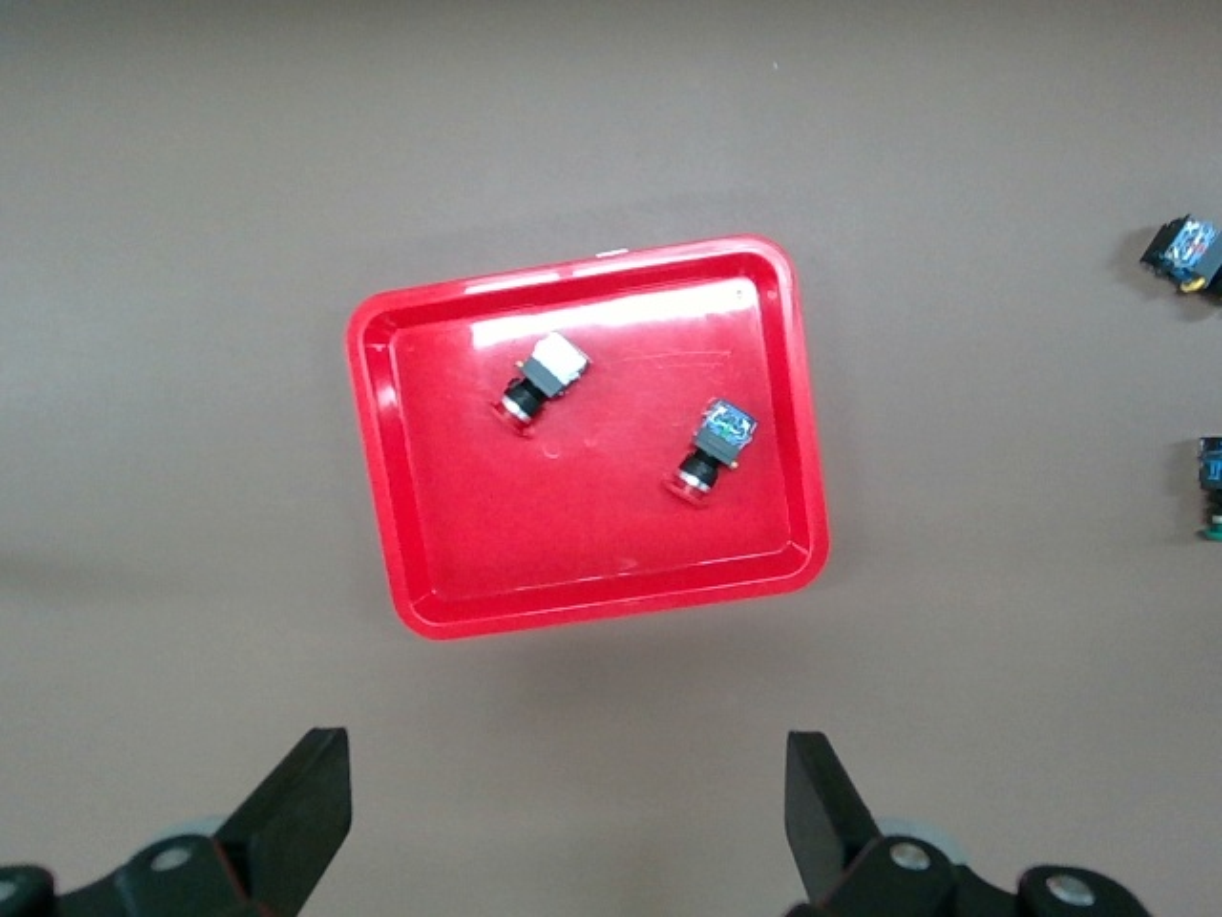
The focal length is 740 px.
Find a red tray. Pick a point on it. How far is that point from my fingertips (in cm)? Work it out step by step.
Where the fingertips would meet: pixel (570, 746), depth ≈ 16.4 cm
Red tray: pixel (548, 526), depth ≈ 57.9 cm
Ahead = object depth − fingertip depth = 57.9 − 16.4 = 41.5 cm
Right of the fingertips ≈ -4.3 cm
Down from the fingertips ≈ -1.6 cm
Distance = √(ahead² + right² + down²) = √(41.5² + (-4.3)² + (-1.6)²) = 41.8 cm
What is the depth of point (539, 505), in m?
0.577
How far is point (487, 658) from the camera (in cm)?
59.2
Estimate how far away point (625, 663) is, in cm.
59.0
